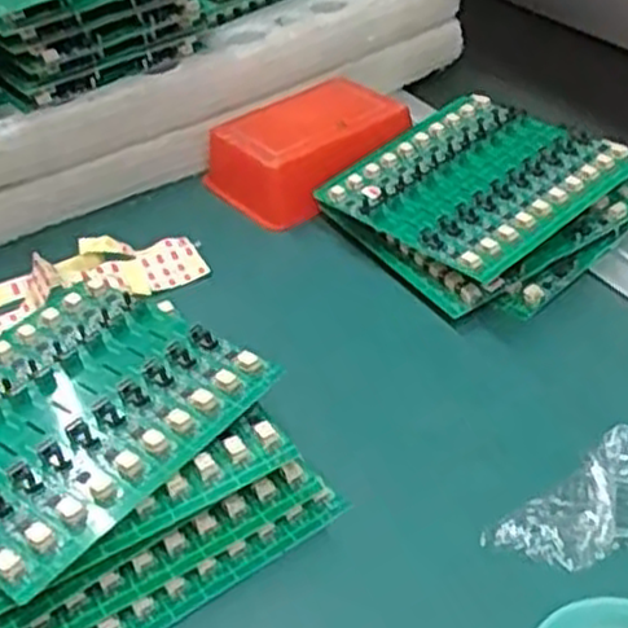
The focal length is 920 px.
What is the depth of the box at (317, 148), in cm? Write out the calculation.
Edges: (213, 193), (408, 108)
True size ≈ 13.9 cm
Size in pixels = √((408 − 213)² + (193 − 108)²) = 213 px
Depth = focal length × true size ÷ size in pixels = 920 × 13.9 ÷ 213 = 60.0 cm
